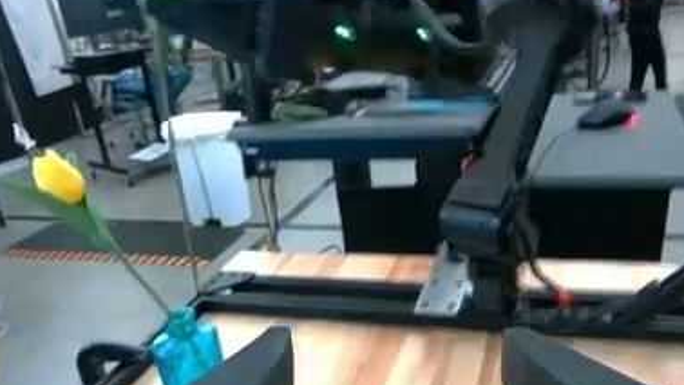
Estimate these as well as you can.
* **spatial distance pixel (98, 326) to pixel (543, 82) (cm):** 234
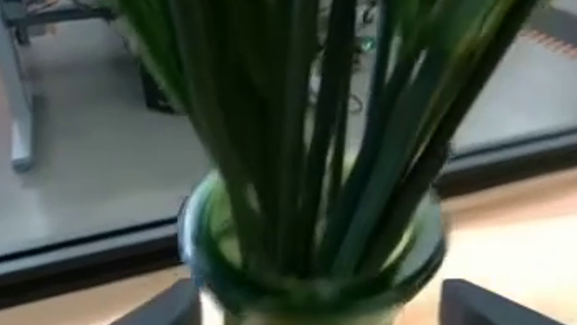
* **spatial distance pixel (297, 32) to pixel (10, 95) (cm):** 225
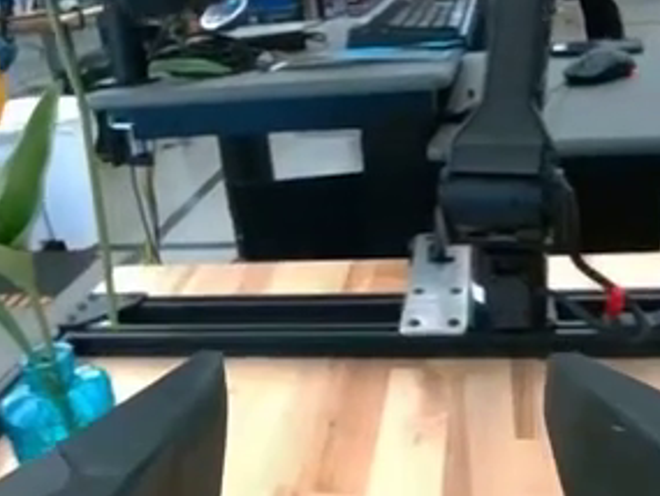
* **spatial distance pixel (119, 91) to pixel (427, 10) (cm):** 46
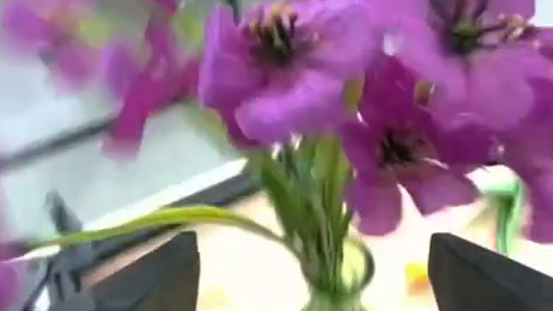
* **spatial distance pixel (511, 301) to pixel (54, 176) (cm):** 166
